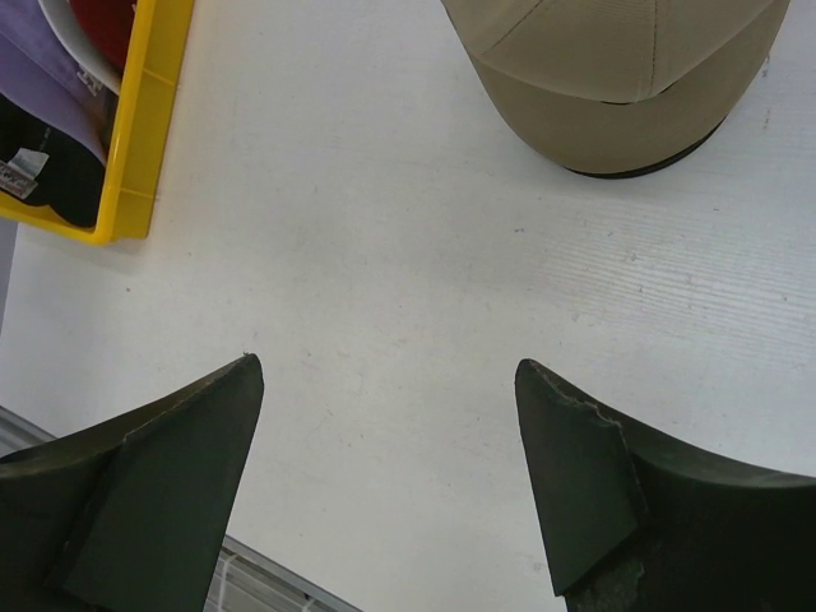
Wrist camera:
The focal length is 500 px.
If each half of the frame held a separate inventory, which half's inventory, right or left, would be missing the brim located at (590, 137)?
left
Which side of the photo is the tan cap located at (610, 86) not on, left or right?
left
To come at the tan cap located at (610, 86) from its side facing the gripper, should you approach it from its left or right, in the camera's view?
left
